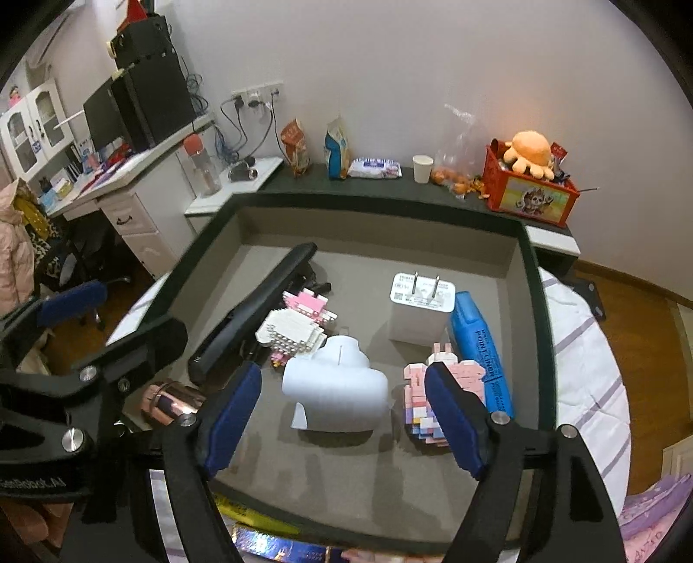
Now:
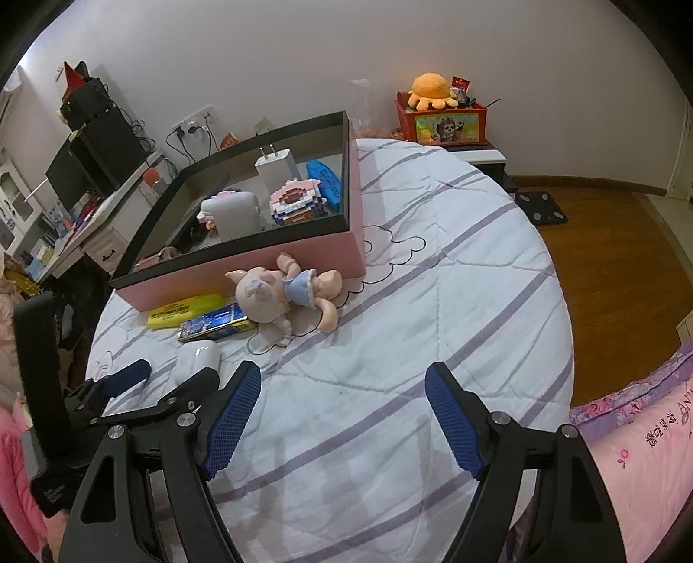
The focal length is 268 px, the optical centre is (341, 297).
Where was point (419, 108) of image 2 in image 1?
[515, 169]
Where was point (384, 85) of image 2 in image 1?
[481, 123]
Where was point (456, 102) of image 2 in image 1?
[552, 174]
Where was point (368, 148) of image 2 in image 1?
hidden
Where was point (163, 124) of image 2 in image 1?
[223, 87]
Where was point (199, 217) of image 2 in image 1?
[262, 340]
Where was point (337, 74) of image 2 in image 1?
[435, 95]
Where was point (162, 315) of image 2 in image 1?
hidden
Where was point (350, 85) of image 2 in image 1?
[449, 114]
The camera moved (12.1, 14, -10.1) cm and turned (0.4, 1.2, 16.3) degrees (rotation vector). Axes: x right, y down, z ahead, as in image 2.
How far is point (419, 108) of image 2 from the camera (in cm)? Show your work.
Same point in image 1: (515, 169)
Lens distortion: too large to triangulate
Depth: about 75.2 cm
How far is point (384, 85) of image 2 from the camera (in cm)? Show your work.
Same point in image 1: (481, 123)
Lens distortion: too large to triangulate
Depth: about 83.1 cm
